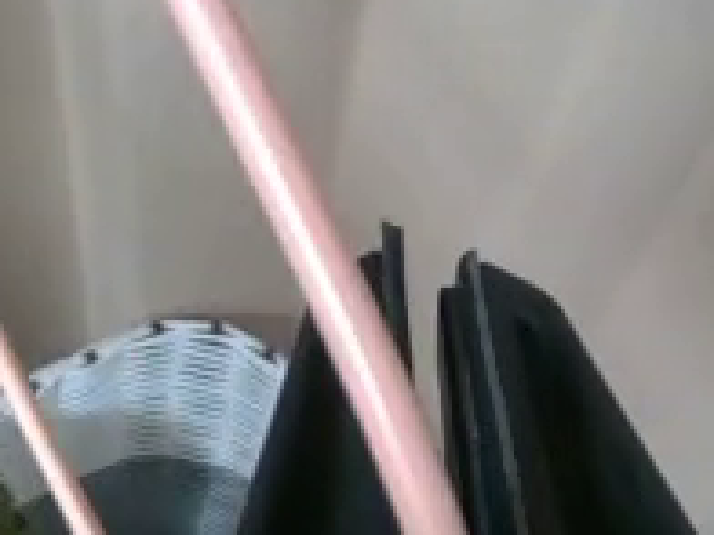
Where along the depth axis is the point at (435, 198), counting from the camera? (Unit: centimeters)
The estimated depth of the point at (435, 198) from the camera is 68.1 centimeters.
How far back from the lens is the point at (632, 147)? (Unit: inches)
The camera sees the point at (632, 147) at a depth of 23.1 inches.
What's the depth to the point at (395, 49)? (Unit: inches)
The z-distance from the camera to the point at (395, 49) is 23.0 inches.
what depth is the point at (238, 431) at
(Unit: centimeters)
In camera coordinates, the point at (238, 431) has a depth of 81.1 centimeters.
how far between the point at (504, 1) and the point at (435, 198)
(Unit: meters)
Measured in 3D, the distance from the point at (504, 1) to the point at (435, 198) is 0.161 meters.
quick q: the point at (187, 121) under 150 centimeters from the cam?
yes
